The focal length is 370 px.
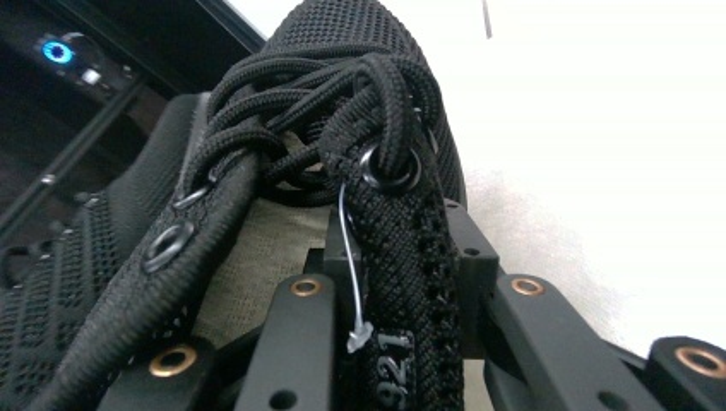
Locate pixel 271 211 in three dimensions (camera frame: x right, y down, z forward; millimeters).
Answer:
(-25, 2, 102)

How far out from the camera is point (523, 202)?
39.0 cm

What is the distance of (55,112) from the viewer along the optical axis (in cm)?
116.8

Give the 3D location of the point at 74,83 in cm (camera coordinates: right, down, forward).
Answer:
(-95.3, -40.4, 122.2)

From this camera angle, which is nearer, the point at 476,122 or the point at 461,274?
the point at 461,274

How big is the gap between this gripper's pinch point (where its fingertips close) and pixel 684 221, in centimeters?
29.1

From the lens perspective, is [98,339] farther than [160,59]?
No

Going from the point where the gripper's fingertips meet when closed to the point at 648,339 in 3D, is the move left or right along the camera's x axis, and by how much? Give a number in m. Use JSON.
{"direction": "right", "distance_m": 0.190}

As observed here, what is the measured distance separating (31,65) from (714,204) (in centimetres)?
160.8

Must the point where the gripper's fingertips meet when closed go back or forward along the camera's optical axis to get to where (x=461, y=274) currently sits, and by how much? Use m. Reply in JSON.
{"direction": "back", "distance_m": 0.034}

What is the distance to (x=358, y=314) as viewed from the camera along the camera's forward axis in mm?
72

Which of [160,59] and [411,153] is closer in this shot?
[411,153]

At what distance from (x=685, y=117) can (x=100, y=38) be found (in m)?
1.575

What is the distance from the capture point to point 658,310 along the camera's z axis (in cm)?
26.2

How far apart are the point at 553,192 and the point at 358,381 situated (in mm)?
360

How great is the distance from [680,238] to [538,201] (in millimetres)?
121

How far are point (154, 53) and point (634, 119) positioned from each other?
5.001 feet

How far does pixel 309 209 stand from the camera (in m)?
0.105

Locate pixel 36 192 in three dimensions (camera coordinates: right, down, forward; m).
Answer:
(-0.912, -0.035, 1.034)

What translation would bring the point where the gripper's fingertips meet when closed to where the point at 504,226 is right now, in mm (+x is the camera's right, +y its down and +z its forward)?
(140, 16, 278)

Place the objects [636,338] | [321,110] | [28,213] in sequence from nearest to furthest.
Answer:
[321,110] < [636,338] < [28,213]

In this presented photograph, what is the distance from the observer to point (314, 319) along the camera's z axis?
0.064 metres

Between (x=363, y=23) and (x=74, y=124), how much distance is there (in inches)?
56.77

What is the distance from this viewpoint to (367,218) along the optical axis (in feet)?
0.247

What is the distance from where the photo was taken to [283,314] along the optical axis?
6.5 cm

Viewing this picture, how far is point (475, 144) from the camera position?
493mm

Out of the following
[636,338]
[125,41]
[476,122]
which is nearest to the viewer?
[636,338]
